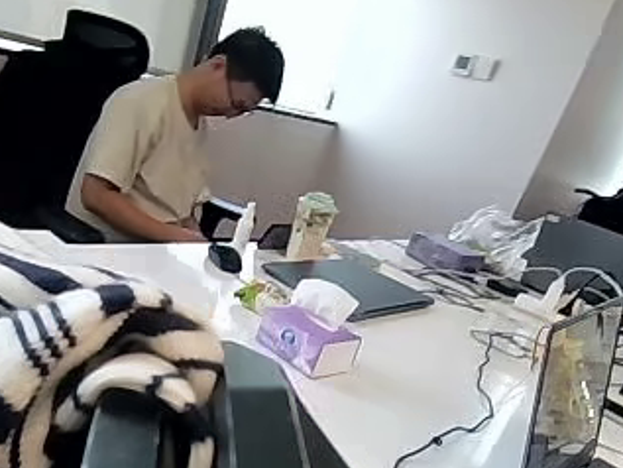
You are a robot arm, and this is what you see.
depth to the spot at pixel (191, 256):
1237 mm.
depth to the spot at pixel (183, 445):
62 mm.
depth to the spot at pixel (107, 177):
1666 mm.
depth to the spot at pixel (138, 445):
57 mm.
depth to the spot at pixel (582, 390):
805 mm.
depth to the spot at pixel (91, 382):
62 mm.
